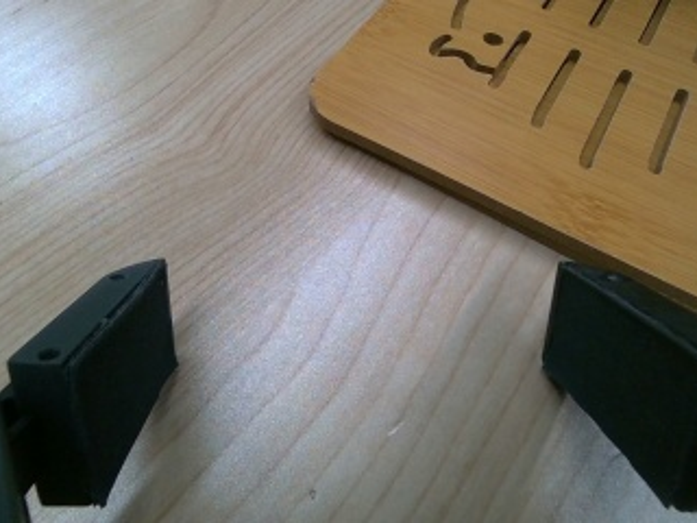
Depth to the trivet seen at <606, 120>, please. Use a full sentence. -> Relative to the camera, the trivet seen at <606, 120> sits at a depth of 12.8 cm.
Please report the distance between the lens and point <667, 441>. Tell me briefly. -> By my estimate, point <667, 441> is 6.7 cm from the camera.
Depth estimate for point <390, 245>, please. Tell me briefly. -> From the lens, point <390, 245> is about 11.6 cm away.
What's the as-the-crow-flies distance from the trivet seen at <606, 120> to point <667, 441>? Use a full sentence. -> The real-world distance between the trivet seen at <606, 120> and point <667, 441> is approximately 9.0 cm.
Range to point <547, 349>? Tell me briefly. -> The z-distance from the camera to point <547, 349> is 10.1 cm.
